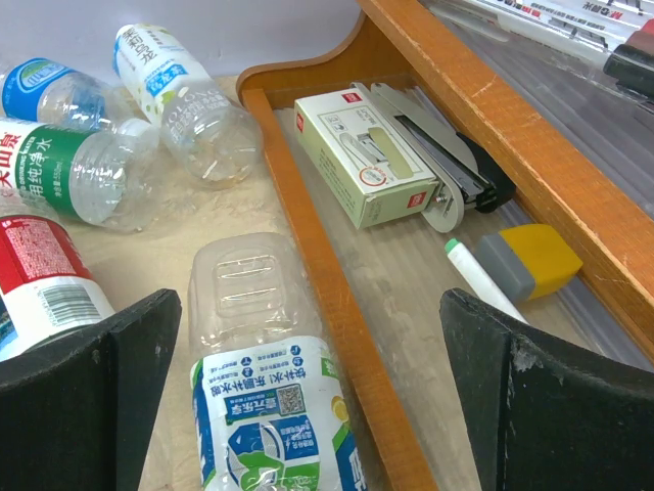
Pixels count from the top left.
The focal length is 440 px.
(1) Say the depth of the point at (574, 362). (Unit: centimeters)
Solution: 8.5 centimeters
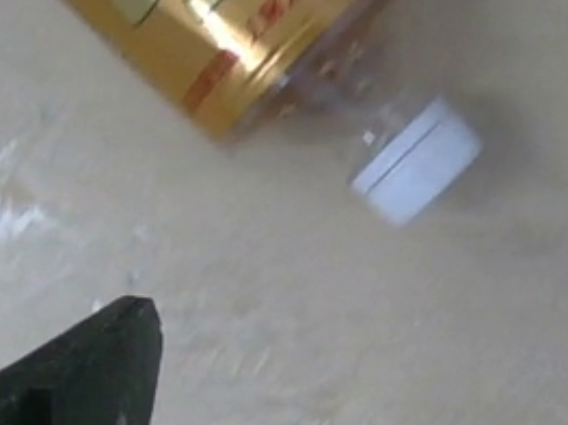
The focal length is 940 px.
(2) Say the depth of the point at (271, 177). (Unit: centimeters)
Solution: 26.5 centimeters
